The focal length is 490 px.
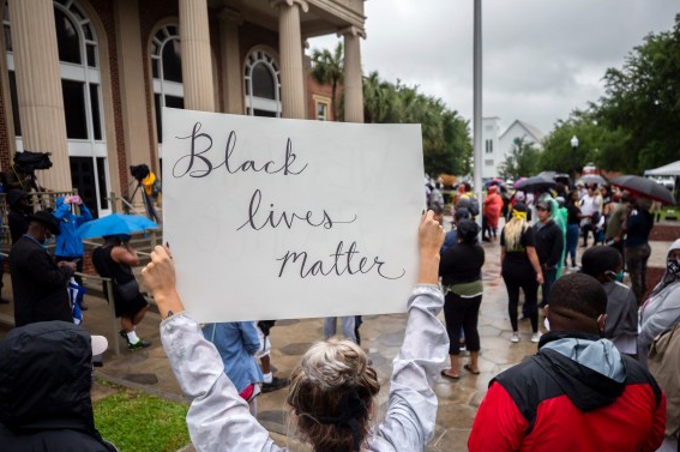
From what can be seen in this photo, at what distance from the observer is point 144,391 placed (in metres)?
5.24

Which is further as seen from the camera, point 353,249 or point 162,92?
point 162,92

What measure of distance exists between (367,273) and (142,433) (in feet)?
11.1

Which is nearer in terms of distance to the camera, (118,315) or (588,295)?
(588,295)

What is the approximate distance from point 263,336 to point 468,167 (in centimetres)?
5425

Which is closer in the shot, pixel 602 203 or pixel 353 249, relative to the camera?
pixel 353 249

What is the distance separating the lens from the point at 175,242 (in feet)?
5.58

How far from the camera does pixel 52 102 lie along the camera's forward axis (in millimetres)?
11243

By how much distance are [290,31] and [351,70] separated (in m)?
4.20

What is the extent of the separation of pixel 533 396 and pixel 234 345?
2.29 metres

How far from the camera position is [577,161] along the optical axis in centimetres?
5511

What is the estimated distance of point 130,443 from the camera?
4.04 m

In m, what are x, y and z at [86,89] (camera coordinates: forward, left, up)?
(16.11, 7.95, 4.26)

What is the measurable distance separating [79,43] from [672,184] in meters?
49.3

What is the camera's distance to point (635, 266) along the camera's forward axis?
7886 mm

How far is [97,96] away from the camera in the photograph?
16485 millimetres

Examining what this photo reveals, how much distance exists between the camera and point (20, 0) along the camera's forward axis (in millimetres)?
10890

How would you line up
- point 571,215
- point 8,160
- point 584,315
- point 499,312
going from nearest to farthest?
1. point 584,315
2. point 499,312
3. point 571,215
4. point 8,160

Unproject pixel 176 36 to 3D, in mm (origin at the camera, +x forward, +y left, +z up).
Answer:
(18831, 5979, 6931)

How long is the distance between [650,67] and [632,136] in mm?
4161

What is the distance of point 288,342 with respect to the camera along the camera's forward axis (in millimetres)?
6939

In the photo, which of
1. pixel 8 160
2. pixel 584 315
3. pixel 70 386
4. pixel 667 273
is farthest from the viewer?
pixel 8 160

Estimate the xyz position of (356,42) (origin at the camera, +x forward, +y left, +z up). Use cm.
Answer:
(2171, -77, 788)
